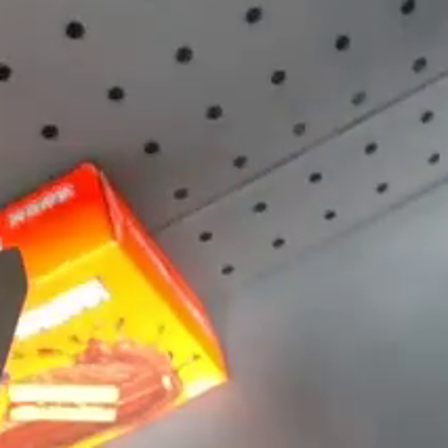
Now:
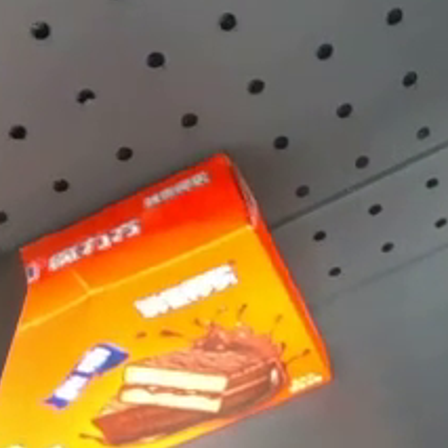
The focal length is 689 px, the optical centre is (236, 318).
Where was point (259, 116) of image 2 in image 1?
[124, 123]
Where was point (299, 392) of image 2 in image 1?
[197, 395]
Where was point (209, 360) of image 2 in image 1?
[95, 373]
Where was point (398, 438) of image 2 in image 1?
[293, 437]
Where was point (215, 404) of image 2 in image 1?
[110, 414]
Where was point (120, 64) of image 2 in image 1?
out of view
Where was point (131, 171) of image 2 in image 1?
out of view
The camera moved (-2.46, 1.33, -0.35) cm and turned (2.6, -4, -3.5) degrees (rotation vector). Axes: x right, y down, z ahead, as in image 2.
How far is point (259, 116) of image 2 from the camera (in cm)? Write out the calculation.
Same point in image 1: (124, 123)
Lens distortion: small
Without the rotation = (124, 123) rotated by (-2.6, 4, 3.5) degrees = (185, 153)
Disparity in x = 185 - 259 = -74 px
Pixels from centre = 185 - 236 = -51 px
Depth = (focal length * move right - pixels from centre * move ahead) / disparity = (689 * (-2.46) - (-51) * (-0.35)) / (-74) = (-1694.94 - 17.85) / (-74) = -1712.79 / (-74) = 23.1 cm
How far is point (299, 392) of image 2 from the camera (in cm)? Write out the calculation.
Same point in image 1: (197, 395)
Lens distortion: small
Without the rotation = (197, 395) rotated by (-2.6, 4, 3.5) degrees = (239, 426)
Disparity in x = 239 - 299 = -60 px
Pixels from centre = 239 - 236 = 3 px
Depth = (focal length * move right - pixels from centre * move ahead) / disparity = (689 * (-2.46) - 3 * (-0.35)) / (-60) = (-1694.94 - (-1.05)) / (-60) = -1693.89 / (-60) = 28.2 cm
